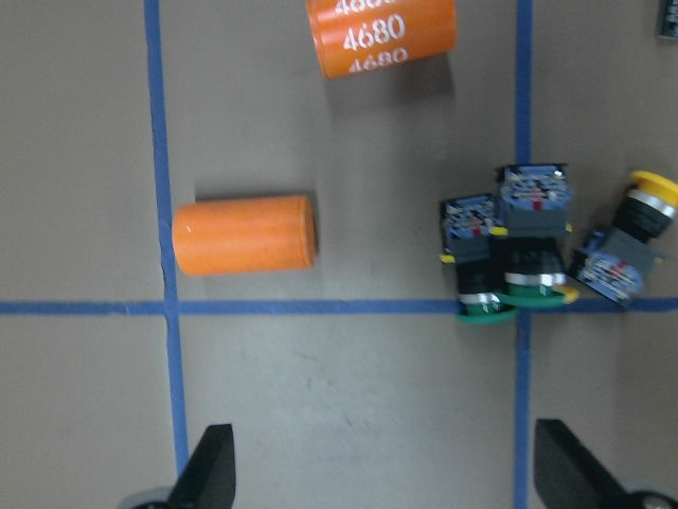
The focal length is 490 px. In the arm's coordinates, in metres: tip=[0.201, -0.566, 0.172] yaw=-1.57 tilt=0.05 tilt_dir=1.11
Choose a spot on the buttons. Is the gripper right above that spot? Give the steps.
Buttons: at (525, 249)
Spot straight below the gripper: (373, 315)
Offset right in the image ≈ 0.084 m
Offset up in the image ≈ 0.048 m
Image right, in the arm's axes = (cos(yaw), sin(yaw)) = (cos(-1.57), sin(-1.57)) = (0.001, -1.000)
Image up, in the arm's axes = (-sin(yaw), cos(yaw)) = (1.000, 0.001)
Move = offset right * image right + offset up * image up = 0.084 * (0.001, -1.000) + 0.048 * (1.000, 0.001) = (0.048, -0.084) m
Target = tip + move = (0.201, -0.566) + (0.048, -0.084) = (0.249, -0.650) m
Distance to move = sqrt(0.048^2 + (-0.084)^2) = 0.097 m
Lined up (within 0.02 m)? 0.097 >= 0.02, so no
